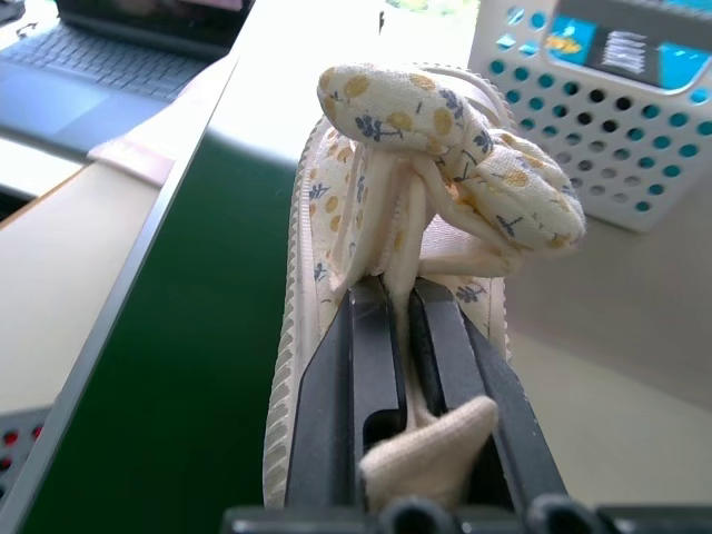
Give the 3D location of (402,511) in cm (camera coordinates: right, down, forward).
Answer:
(0.7, 3.7, 6.6)

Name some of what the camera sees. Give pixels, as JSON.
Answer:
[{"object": "cream shoe", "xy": [428, 211]}]

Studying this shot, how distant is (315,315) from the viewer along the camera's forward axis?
0.105 metres

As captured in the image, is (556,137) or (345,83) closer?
(345,83)

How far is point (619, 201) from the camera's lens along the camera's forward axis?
0.296 metres

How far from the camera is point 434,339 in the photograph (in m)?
0.074

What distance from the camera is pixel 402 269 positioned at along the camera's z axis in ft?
0.313

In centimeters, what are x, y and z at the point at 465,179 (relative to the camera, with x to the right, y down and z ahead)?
(2.3, -1.8, 9.1)

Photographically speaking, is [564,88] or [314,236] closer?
[314,236]

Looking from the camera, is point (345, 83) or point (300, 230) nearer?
point (345, 83)

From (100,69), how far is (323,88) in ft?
1.860

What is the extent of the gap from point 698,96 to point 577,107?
2.31 inches

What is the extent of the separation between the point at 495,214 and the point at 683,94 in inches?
8.75

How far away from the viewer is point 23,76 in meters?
0.505

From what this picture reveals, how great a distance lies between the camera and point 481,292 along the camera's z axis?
10.6 centimetres

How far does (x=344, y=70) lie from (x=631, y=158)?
258 millimetres

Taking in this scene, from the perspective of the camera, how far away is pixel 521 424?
6.3 cm

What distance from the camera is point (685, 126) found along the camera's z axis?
0.804 feet
